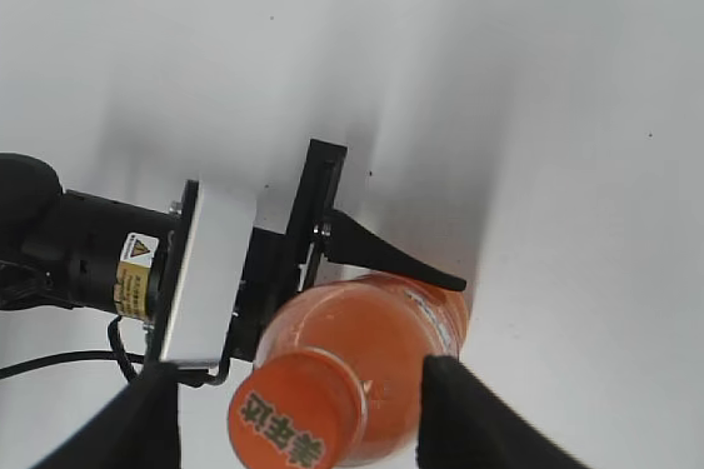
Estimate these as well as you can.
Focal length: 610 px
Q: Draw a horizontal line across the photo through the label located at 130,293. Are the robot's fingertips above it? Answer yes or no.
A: no
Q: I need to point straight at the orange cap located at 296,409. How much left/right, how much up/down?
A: 0mm left; 31mm down
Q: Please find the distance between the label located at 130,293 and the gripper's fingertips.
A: 248mm
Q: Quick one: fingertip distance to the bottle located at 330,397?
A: 56mm
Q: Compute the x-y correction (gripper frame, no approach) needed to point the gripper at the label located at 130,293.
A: 92mm left; 78mm down
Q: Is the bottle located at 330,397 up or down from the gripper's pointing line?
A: down
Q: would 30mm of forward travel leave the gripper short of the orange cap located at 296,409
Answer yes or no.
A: yes
